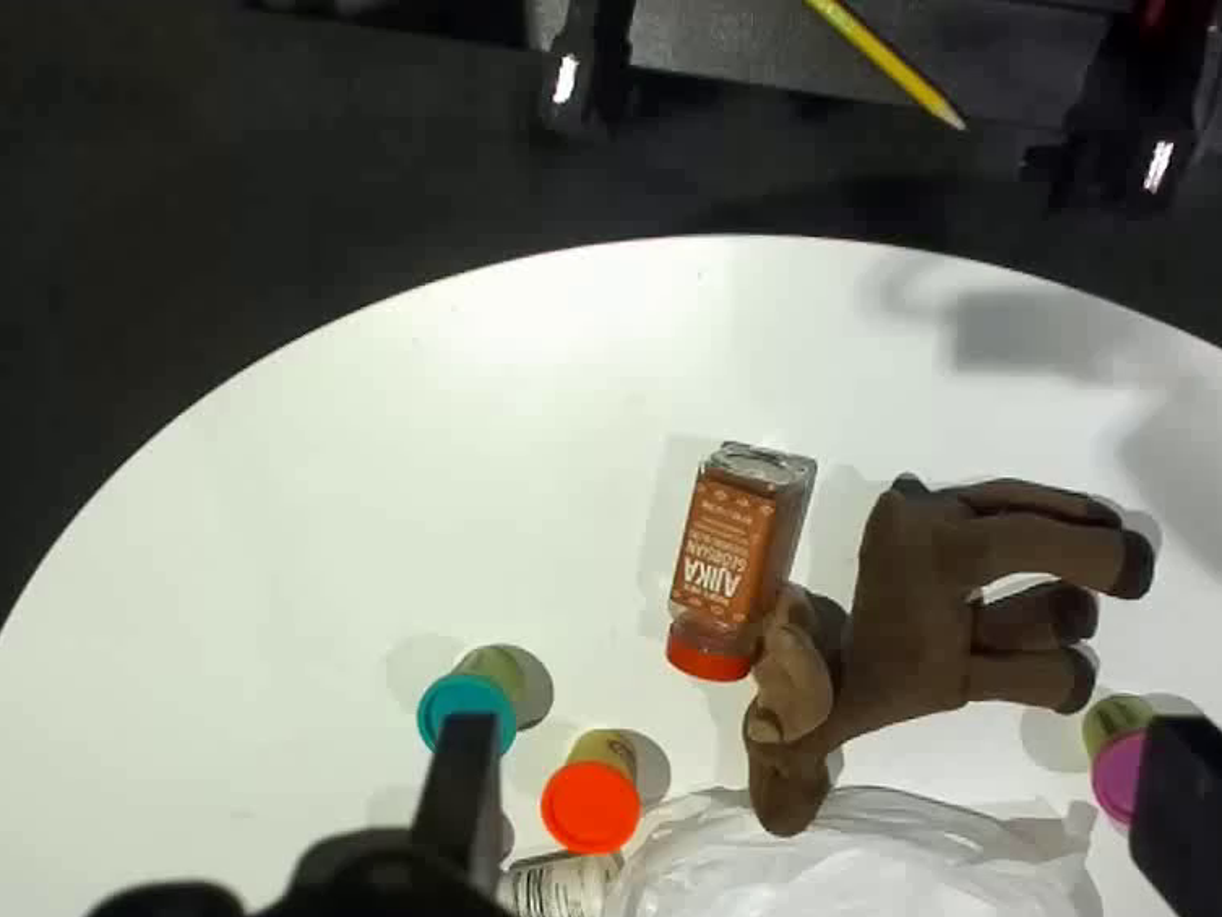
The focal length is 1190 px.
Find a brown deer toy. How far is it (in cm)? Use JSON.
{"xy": [909, 611], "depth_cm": 54.7}
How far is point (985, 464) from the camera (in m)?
0.568
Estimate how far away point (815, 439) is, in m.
0.577
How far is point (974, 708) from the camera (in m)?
0.611
